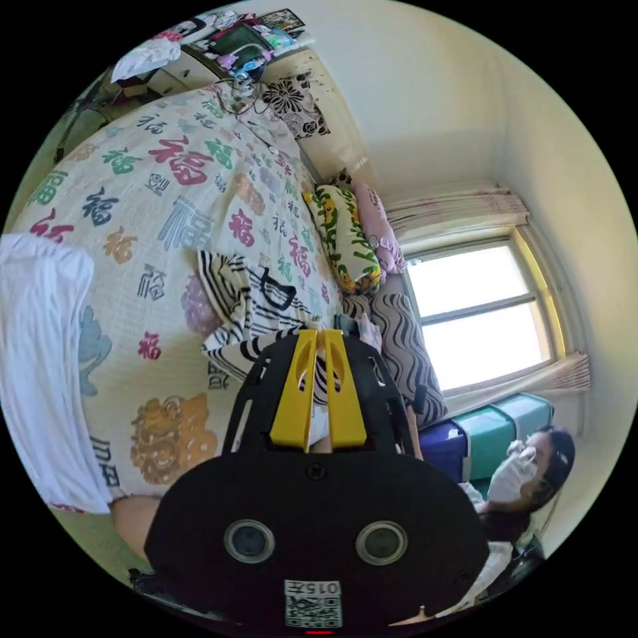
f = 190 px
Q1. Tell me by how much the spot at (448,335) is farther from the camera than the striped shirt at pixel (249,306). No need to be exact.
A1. 103 centimeters.

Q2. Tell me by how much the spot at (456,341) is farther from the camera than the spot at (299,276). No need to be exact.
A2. 63 centimeters.

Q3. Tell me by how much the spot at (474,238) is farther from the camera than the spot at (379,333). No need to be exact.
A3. 26 centimeters.

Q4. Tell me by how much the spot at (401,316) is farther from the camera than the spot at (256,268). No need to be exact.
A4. 75 centimeters.

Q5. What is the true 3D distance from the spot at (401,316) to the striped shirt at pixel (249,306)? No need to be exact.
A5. 110 centimeters.

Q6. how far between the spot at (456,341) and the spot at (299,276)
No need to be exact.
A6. 145 centimeters.

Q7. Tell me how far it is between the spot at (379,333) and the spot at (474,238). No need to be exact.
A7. 154 centimeters.

